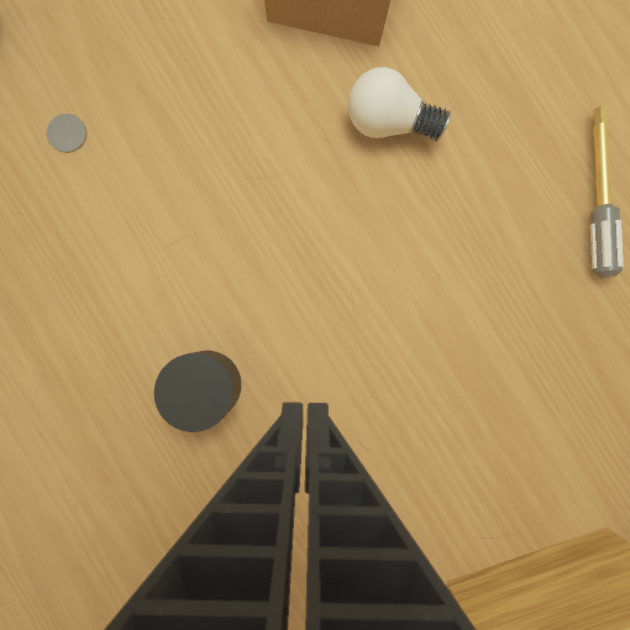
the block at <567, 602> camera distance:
0.18 metres
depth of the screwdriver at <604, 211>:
0.21 metres
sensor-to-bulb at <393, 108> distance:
0.19 metres
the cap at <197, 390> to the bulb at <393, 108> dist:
0.17 metres
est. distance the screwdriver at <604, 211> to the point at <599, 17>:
0.12 metres
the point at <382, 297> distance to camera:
0.22 metres
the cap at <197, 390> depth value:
0.19 metres
